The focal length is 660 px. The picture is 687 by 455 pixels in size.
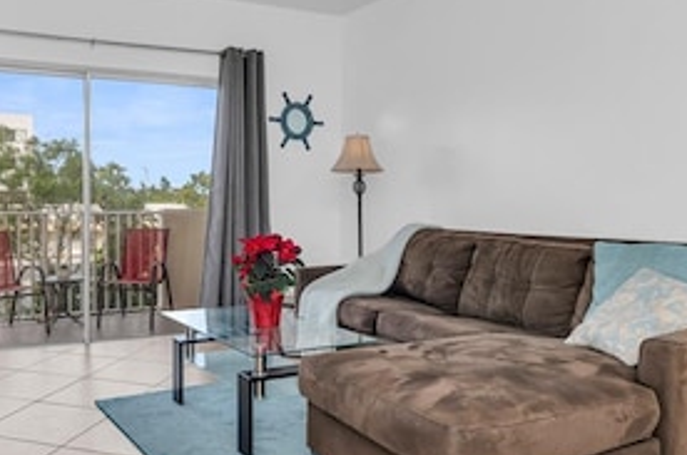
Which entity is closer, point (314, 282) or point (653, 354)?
point (653, 354)

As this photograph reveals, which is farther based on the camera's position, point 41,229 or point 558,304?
point 41,229

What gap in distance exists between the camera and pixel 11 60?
158 inches

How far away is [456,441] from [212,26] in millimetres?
3945

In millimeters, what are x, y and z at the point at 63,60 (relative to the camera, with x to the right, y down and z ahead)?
(-1919, -1141, 4189)

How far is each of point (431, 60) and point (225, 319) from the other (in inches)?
95.6

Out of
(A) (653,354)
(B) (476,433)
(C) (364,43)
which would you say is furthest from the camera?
(C) (364,43)

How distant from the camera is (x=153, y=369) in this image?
3.85m

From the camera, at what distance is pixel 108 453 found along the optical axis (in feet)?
8.32

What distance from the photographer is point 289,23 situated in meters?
5.31

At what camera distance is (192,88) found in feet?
16.2

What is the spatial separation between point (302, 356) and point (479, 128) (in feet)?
7.56

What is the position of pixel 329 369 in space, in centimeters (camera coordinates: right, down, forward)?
(-7, 48, 229)

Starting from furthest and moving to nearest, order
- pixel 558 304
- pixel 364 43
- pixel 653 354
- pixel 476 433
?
pixel 364 43, pixel 558 304, pixel 653 354, pixel 476 433

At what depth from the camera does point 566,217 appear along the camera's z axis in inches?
154

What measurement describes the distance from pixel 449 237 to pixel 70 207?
2588 millimetres

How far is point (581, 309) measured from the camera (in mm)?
3256

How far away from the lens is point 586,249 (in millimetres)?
3454

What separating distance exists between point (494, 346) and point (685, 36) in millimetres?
1844

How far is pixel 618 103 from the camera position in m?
3.66

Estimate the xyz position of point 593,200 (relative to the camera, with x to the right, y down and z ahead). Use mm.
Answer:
(1256, -148, 3779)

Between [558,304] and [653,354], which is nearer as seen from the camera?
[653,354]

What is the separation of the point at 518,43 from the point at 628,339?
7.23 feet
